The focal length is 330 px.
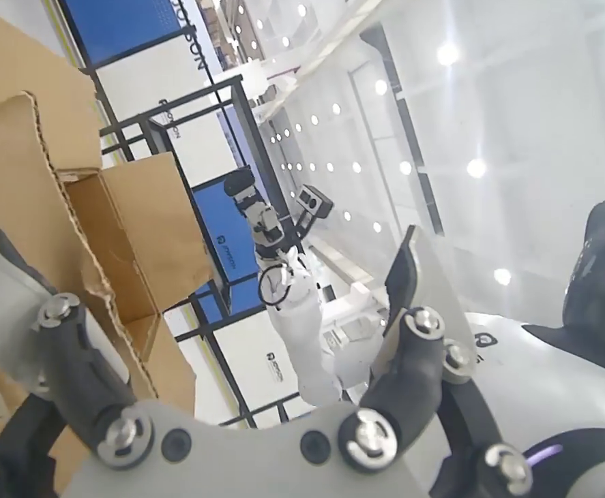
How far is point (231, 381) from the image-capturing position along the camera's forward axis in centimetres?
339.6

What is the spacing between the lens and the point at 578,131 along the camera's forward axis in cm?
435.2

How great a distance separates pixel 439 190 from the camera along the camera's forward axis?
19.116 feet

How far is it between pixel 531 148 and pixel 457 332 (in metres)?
5.861

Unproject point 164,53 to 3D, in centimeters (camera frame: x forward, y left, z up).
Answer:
(263.3, 123.5, 177.4)

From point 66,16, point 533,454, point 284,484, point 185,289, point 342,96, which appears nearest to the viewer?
point 284,484

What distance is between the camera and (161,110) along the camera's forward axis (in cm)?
95.1

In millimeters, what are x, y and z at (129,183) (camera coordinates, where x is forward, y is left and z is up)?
(432, 248, 93)

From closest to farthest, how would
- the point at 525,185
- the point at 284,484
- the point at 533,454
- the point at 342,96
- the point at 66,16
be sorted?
the point at 284,484, the point at 533,454, the point at 66,16, the point at 525,185, the point at 342,96

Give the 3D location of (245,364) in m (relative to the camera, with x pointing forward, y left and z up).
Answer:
(3.469, 0.597, -1.206)

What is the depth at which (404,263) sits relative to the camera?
114 millimetres

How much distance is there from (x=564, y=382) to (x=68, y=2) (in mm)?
3725

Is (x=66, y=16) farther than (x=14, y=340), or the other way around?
(x=66, y=16)

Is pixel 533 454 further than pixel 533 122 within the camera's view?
No

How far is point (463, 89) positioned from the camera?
4.974m

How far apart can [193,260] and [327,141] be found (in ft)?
20.575

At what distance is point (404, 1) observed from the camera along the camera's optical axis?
15.773 feet

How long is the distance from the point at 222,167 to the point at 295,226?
2637 mm

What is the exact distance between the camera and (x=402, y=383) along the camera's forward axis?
2.96 inches

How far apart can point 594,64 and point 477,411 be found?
5751 millimetres

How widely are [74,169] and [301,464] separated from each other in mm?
371

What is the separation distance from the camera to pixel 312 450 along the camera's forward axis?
0.062 m
